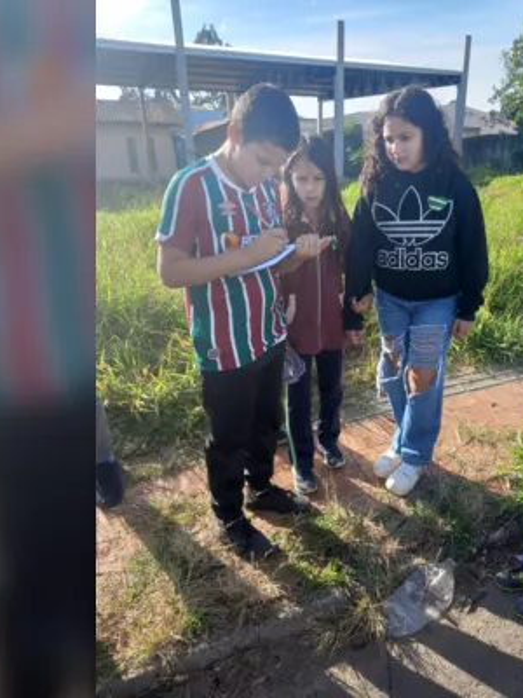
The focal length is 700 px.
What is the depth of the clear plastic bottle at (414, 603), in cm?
268.6
